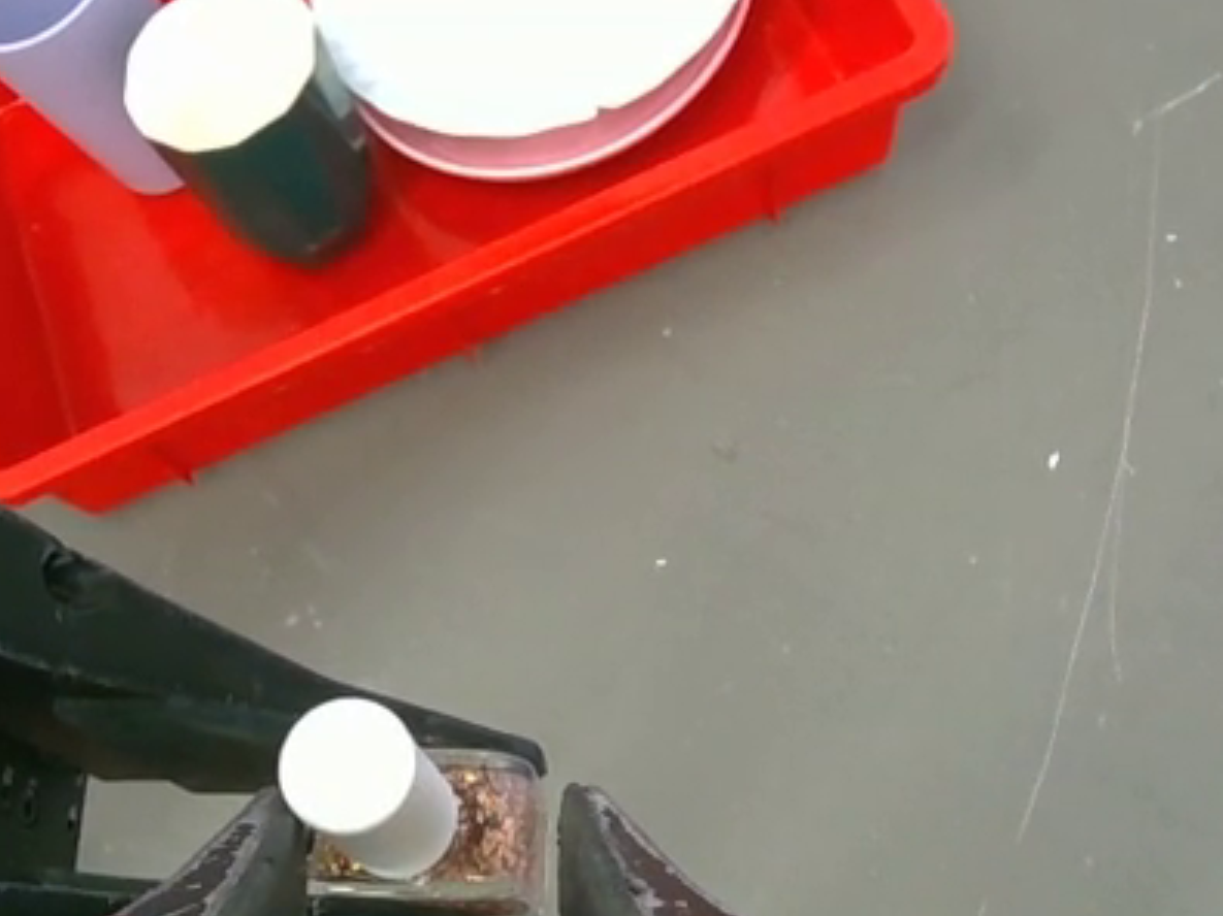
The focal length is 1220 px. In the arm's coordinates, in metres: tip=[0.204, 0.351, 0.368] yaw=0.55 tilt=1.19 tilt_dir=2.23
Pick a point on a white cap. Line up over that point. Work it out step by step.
White cap: pixel (357, 775)
Going straight down, the gripper lands at: (434, 809)
Offset right in the picture ≈ -0.004 m
Offset up in the picture ≈ 0.001 m
Picture right, in the arm's axes = (cos(yaw), sin(yaw)) = (cos(0.55), sin(0.55)) = (0.853, 0.523)
Picture up, in the arm's axes = (-sin(yaw), cos(yaw)) = (-0.523, 0.853)
Move = offset right × picture right + offset up × picture up = -0.004 × (0.853, 0.523) + 0.001 × (-0.523, 0.853) = (-0.004, -0.001) m
Target = tip + move = (0.204, 0.351) + (-0.004, -0.001) = (0.200, 0.350) m
Length of the move = √((-0.004)² + (-0.001)²) = 0.004 m
Lined up to begin with (within 0.02 m)? 0.004 < 0.02, so yes
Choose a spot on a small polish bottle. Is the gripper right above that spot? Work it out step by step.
Small polish bottle: pixel (419, 827)
Going straight down, the gripper lands at: (434, 809)
Offset right in the picture ≈ -0.001 m
Offset up in the picture ≈ -0.002 m
Picture right, in the arm's axes = (cos(yaw), sin(yaw)) = (cos(0.55), sin(0.55)) = (0.853, 0.523)
Picture up, in the arm's axes = (-sin(yaw), cos(yaw)) = (-0.523, 0.853)
Move = offset right × picture right + offset up × picture up = -0.001 × (0.853, 0.523) + (-0.002) × (-0.523, 0.853) = (0.000, -0.002) m
Target = tip + move = (0.204, 0.351) + (0.000, -0.002) = (0.204, 0.349) m
Length of the move = √(0.000² + (-0.002)²) = 0.002 m
Lined up (within 0.02 m)? 0.002 < 0.02, so yes
